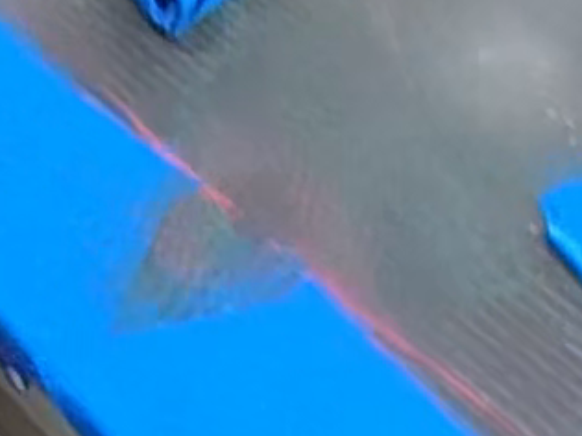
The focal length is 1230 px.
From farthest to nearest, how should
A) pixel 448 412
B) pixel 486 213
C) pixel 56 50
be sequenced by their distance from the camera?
pixel 56 50 > pixel 486 213 > pixel 448 412

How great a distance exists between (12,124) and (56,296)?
145mm

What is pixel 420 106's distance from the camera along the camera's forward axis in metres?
0.78

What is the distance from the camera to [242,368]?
2.168ft

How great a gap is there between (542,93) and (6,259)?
35.9cm

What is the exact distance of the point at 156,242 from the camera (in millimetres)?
717

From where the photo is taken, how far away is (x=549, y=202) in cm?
74.6

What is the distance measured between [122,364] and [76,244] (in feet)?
0.29

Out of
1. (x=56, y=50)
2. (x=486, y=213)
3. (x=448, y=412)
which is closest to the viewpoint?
(x=448, y=412)

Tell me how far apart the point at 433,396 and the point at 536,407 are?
5.4 cm

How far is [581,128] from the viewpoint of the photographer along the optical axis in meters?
0.81

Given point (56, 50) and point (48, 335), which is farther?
point (56, 50)

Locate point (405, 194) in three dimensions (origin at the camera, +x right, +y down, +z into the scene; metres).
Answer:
(0.068, -0.014, 0.738)

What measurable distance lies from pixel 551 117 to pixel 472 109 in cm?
5.2

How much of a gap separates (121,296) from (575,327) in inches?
9.92

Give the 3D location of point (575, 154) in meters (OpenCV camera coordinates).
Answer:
(0.176, -0.040, 0.776)

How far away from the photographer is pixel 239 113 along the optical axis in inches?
30.51

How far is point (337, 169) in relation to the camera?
745 millimetres

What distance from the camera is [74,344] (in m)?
0.67

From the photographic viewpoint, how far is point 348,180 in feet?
2.43

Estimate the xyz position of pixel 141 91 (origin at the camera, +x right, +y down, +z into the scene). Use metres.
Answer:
(-0.098, -0.082, 0.795)

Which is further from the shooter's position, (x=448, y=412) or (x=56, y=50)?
(x=56, y=50)
